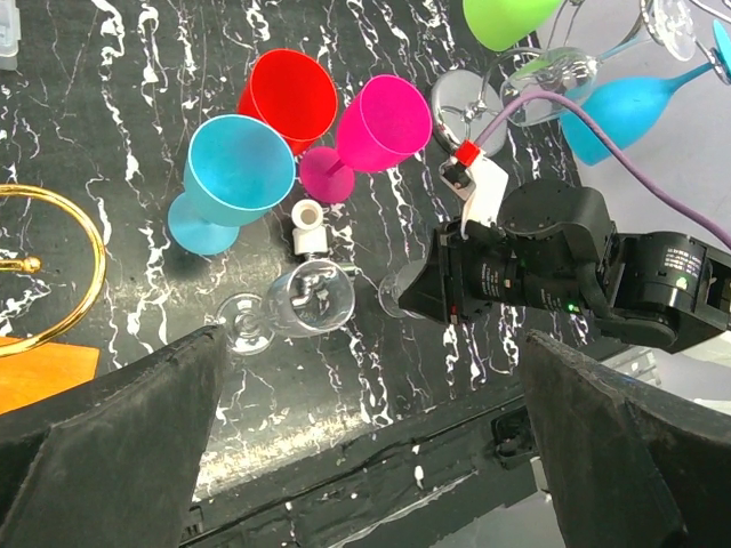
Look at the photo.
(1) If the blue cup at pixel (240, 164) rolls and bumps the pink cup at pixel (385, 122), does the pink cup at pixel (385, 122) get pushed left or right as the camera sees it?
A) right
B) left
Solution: A) right
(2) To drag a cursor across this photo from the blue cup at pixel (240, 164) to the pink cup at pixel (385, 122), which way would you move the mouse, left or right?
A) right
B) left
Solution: A) right
